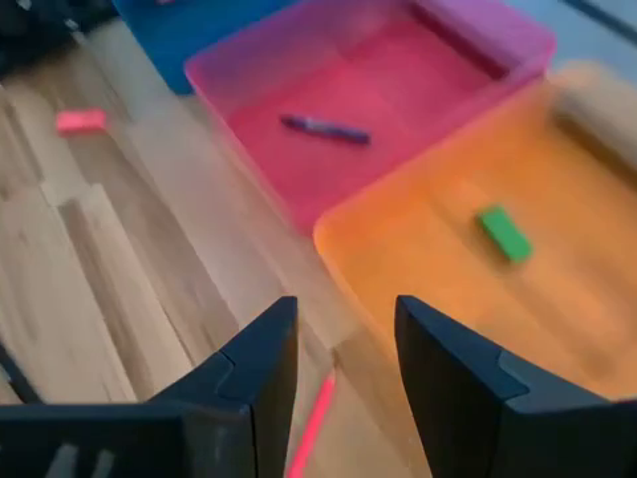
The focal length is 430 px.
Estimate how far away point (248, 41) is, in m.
0.384
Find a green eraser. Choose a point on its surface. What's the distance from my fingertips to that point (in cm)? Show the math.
Where the fingertips would meet: at (351, 313), depth ≈ 10.9 cm
Green eraser: at (504, 234), depth ≈ 32.7 cm
Ahead = object depth − fingertip depth = 32.7 − 10.9 = 21.8 cm
Right of the fingertips ≈ 13.8 cm
Down from the fingertips ≈ -2.3 cm
Total distance = √(ahead² + right² + down²) = √(21.8² + 13.8² + (-2.3)²) = 25.9 cm
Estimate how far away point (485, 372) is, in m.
0.067
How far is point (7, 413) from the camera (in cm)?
3.5
